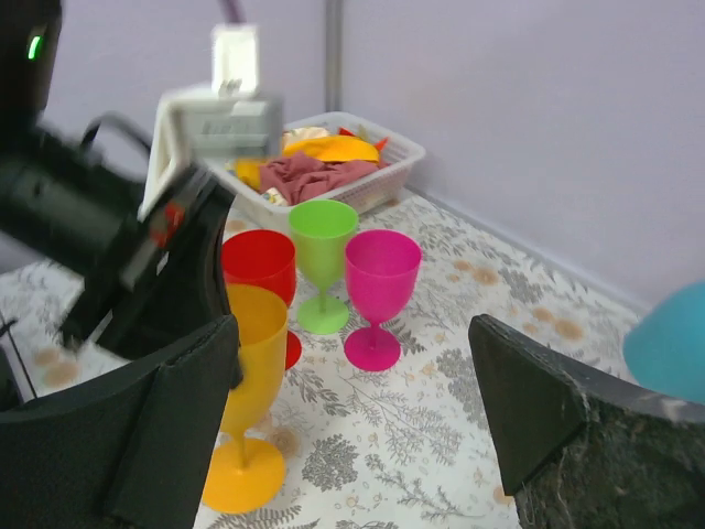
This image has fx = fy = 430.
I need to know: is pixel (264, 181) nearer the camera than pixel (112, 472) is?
No.

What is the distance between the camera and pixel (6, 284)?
Approximately 63 centimetres.

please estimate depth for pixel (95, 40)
Approximately 63 centimetres.

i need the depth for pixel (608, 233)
Approximately 67 centimetres.

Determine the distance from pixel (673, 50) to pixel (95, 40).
Approximately 78 centimetres.

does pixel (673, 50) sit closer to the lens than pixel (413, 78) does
Yes.

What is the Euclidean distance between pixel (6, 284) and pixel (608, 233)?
Approximately 92 centimetres.

